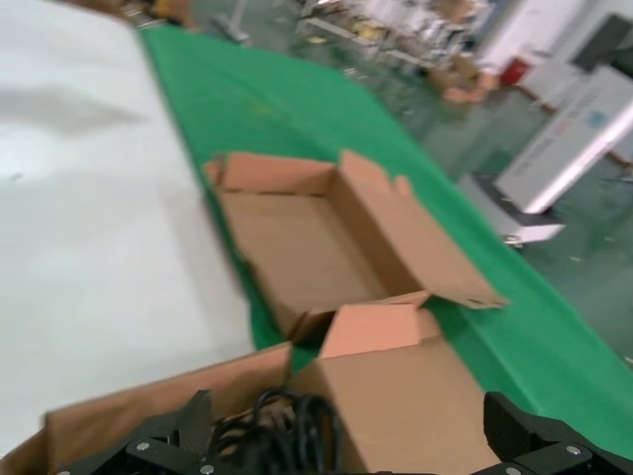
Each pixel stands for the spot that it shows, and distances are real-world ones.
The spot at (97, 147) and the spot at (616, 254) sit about 4045 mm from each other.
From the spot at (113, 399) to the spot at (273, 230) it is 294 mm.
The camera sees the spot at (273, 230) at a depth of 503 mm.
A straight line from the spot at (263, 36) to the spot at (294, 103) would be 3366 mm long.
